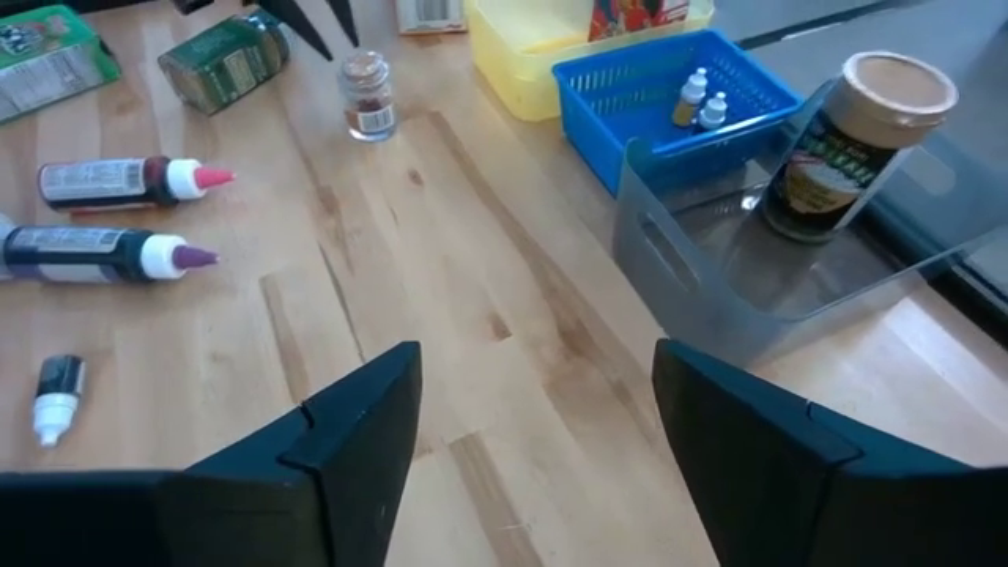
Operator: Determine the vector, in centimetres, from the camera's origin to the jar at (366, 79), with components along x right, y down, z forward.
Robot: (-9.9, -14.9, 37.8)
